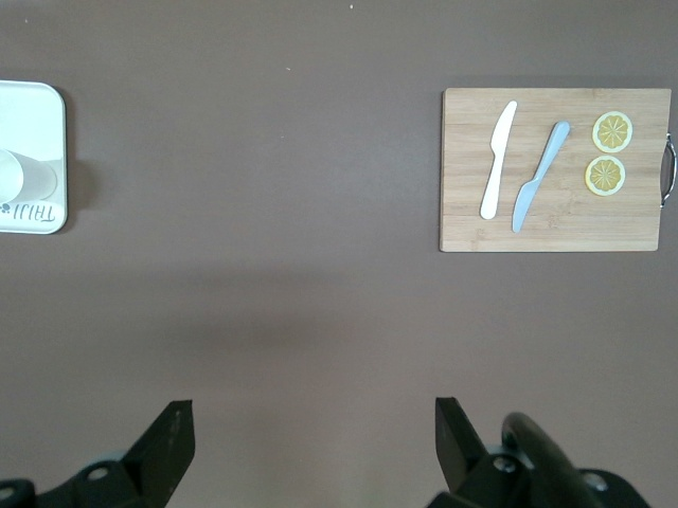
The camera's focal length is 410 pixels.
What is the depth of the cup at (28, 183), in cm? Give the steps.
Physical size ≈ 6.0 cm
Opposite edges: (28, 157), (28, 200)
Size in pixels = 200 - 157 = 43 px
Distance from the camera = focal length * physical size / size in pixels = 410 * 6.0 / 43 = 57.2 cm
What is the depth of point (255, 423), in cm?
65.8
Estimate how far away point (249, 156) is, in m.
0.613
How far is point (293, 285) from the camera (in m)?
0.633
